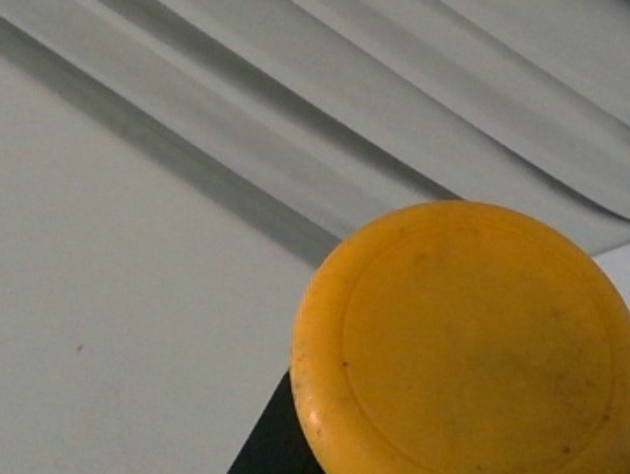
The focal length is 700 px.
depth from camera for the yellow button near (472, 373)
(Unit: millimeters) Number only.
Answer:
67
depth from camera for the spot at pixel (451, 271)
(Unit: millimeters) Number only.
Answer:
71
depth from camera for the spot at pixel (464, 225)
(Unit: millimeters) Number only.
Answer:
73
